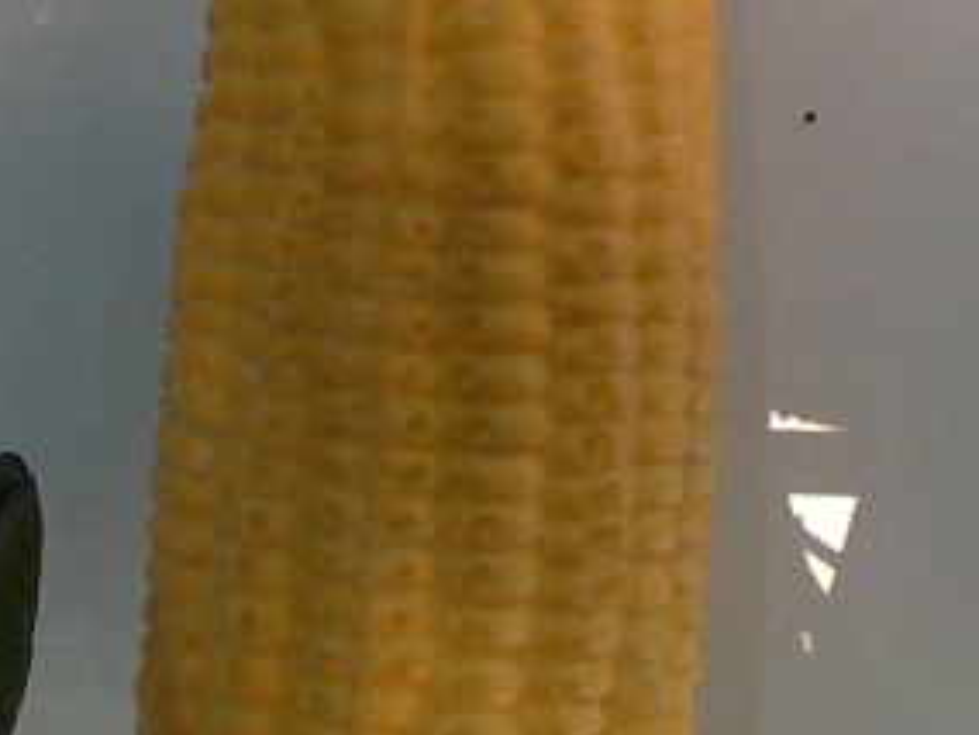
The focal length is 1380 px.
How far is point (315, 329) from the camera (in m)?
0.107
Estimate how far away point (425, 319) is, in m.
0.105
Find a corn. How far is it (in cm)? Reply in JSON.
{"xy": [460, 229], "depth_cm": 10.5}
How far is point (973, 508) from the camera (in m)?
0.154
